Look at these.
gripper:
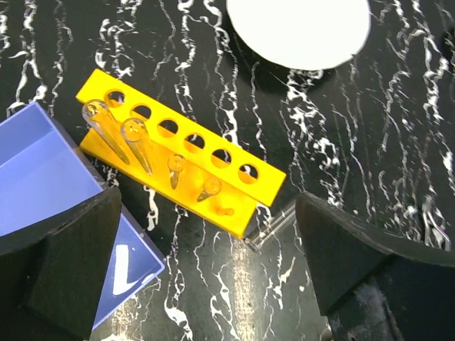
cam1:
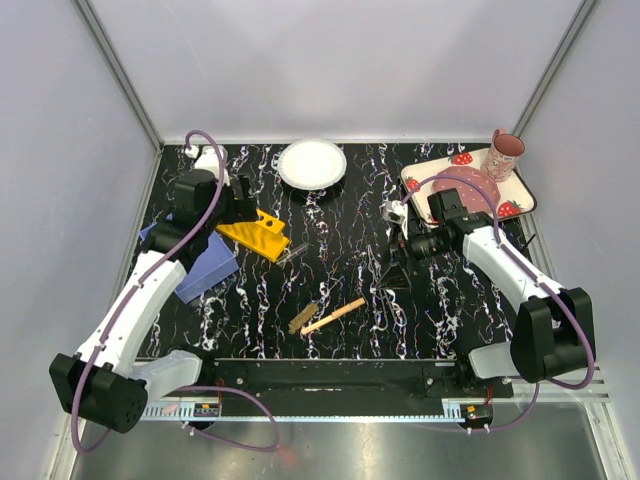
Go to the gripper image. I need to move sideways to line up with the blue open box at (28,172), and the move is 22.7 cm to the left.
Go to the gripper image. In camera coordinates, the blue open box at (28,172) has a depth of 36.7 cm.
